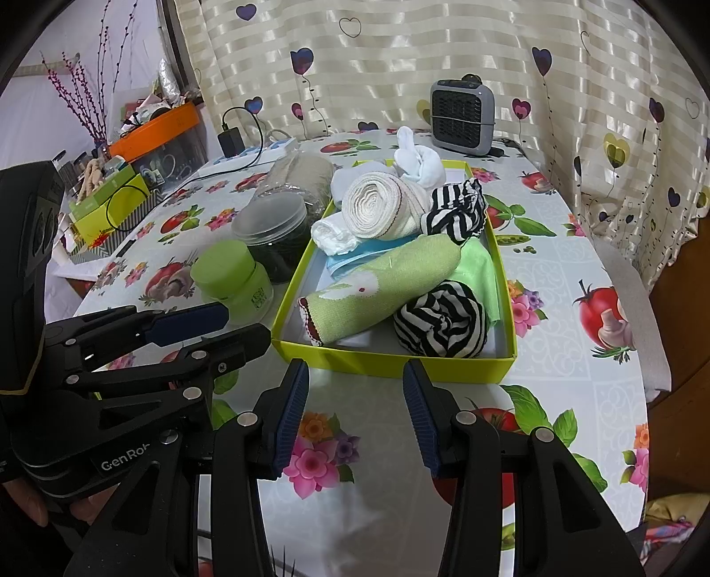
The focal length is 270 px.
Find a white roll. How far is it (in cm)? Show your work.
Position in the image: (331, 235)
Opposite edges: (322, 218), (344, 254)
Span in the image = sqrt((344 - 322)^2 + (254 - 218)^2) = 42 px
Actual span ≈ 3.3 cm
Distance = focal length * actual span / span in the image = 270 * 3.3 / 42 = 21.2 cm
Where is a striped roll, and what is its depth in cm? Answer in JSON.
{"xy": [442, 326], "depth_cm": 15.0}
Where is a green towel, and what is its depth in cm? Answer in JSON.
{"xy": [386, 284], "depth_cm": 16.0}
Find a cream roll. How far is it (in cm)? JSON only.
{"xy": [382, 209], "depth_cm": 17.3}
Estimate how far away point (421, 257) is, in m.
0.169
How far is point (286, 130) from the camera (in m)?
0.582
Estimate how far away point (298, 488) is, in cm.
13.2
